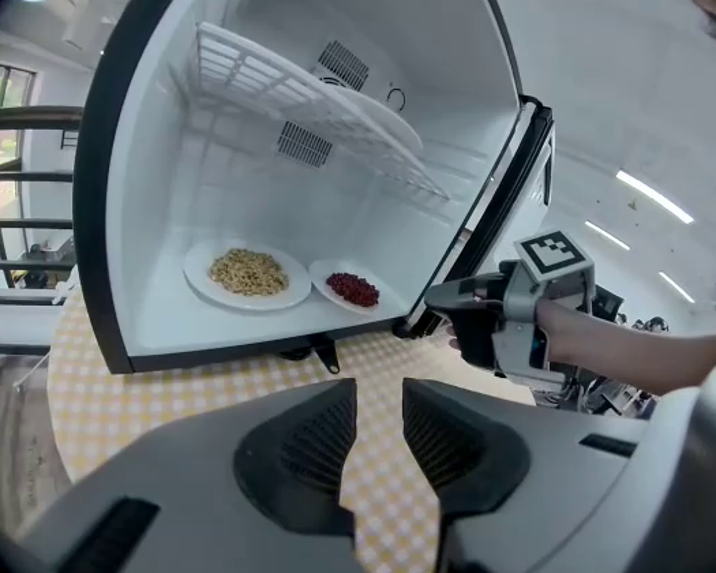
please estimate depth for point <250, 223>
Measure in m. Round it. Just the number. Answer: 0.31
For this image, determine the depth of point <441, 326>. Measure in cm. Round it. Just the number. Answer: 38
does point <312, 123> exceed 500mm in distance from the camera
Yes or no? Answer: no
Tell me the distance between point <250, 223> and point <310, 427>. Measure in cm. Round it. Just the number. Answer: 32
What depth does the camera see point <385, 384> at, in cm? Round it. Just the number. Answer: 28
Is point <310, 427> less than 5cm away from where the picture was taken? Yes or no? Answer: no
